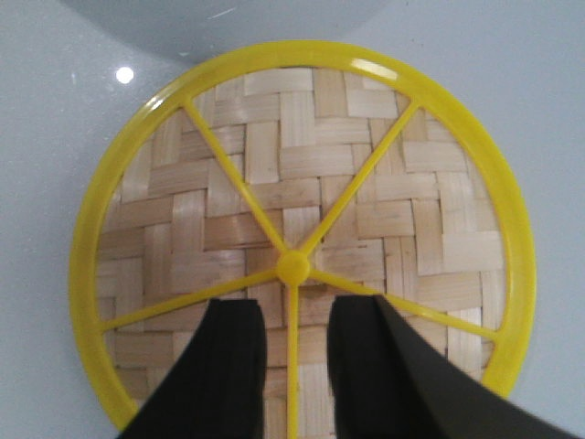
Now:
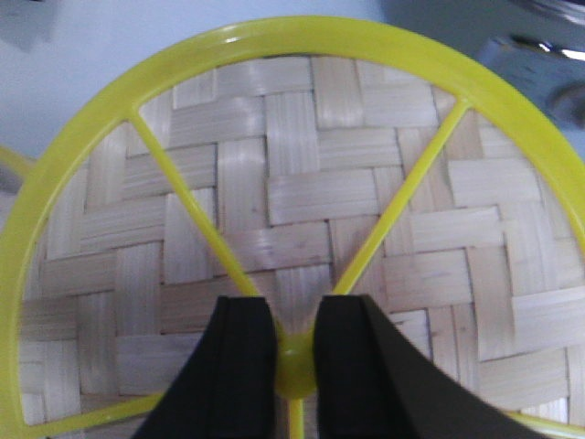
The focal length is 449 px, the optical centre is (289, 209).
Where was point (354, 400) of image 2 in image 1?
on the gripper
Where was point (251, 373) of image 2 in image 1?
on the gripper
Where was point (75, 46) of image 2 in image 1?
out of view
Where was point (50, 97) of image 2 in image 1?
out of view
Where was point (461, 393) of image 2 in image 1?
on the gripper
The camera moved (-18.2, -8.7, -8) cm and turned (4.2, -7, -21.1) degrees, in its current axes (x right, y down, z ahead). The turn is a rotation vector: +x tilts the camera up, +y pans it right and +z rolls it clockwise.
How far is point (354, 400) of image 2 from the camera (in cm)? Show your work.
In image 1: it moves with the camera, so can't triangulate
Estimated depth ≈ 8.0 cm
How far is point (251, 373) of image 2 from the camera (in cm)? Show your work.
In image 1: it moves with the camera, so can't triangulate
Estimated depth ≈ 8.3 cm
